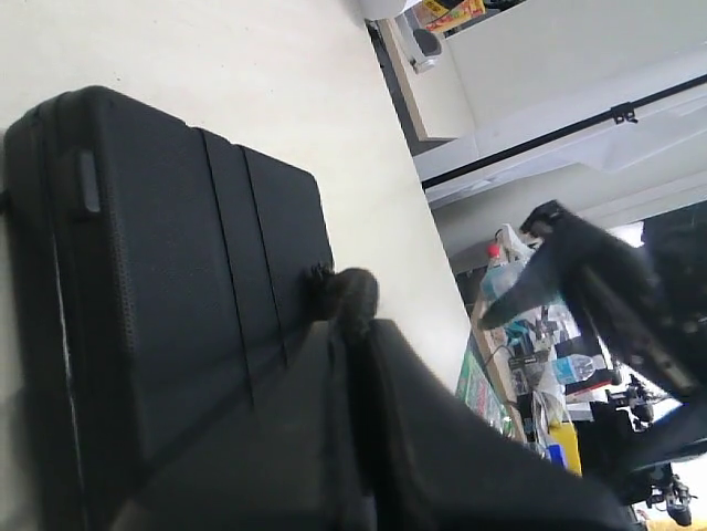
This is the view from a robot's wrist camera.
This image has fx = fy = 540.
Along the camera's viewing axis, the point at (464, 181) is 1.31 metres out.
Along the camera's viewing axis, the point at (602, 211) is 2.53 metres out.
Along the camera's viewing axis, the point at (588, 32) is 2.25 metres out.
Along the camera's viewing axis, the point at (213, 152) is 0.30 metres out.
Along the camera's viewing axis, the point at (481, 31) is 2.38 metres out.
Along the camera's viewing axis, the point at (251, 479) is 0.06 metres out.
